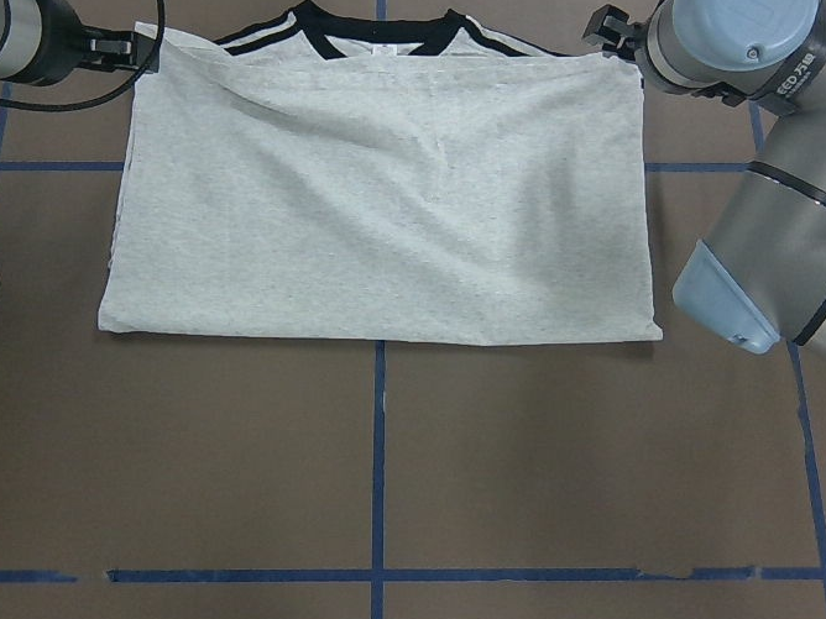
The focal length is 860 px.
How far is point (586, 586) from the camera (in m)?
0.756
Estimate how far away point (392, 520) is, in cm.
77.5
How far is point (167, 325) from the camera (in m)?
0.825
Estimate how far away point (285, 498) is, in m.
0.782
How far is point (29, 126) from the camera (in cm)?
90.9
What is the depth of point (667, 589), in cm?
75.9
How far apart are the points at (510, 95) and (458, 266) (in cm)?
20.6
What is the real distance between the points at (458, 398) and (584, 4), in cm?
47.6
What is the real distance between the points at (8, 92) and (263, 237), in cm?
33.4
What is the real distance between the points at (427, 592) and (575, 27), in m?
0.616
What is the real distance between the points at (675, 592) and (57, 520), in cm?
55.0
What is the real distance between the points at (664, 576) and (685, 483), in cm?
8.5
